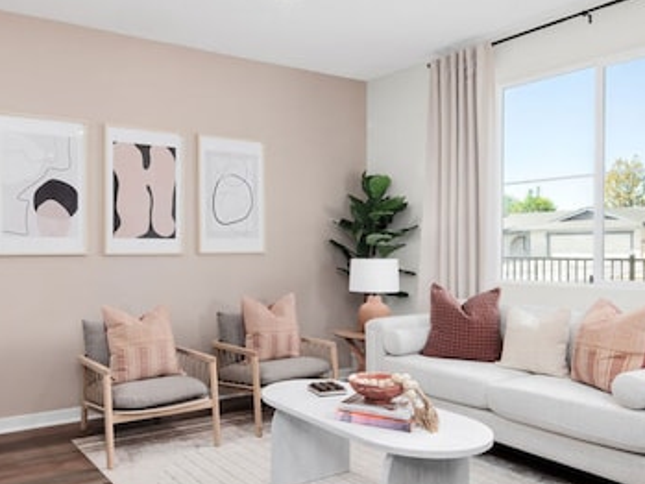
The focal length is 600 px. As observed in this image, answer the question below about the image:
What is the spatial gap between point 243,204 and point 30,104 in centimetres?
176

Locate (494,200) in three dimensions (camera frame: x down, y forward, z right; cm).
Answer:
(-31, 476, 126)

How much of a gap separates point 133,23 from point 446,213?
8.96 ft

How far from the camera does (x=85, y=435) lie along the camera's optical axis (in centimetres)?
359

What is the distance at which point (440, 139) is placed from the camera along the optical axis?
16.2 feet

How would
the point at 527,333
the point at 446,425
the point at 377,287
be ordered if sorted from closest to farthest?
the point at 446,425 → the point at 527,333 → the point at 377,287

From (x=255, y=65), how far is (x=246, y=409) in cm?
276

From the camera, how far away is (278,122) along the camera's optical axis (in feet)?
16.6

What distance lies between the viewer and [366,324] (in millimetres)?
4316

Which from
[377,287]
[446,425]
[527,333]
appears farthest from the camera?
[377,287]

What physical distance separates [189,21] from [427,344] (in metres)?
2.72

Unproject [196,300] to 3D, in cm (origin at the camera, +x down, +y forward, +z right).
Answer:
(45, 450, -98)

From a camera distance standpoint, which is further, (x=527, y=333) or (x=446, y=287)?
(x=446, y=287)

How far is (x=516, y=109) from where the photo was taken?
15.7ft

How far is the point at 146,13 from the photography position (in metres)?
3.83

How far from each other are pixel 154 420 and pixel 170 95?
238 centimetres

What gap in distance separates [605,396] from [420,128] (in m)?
2.74

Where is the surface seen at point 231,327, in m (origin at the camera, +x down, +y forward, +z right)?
(0.63, 4.29, -0.67)

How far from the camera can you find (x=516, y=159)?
4.78 metres

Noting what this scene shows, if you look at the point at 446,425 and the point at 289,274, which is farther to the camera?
the point at 289,274

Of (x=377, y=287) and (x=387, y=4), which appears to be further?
(x=377, y=287)

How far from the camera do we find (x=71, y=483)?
2.88m

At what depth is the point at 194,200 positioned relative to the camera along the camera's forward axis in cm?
451
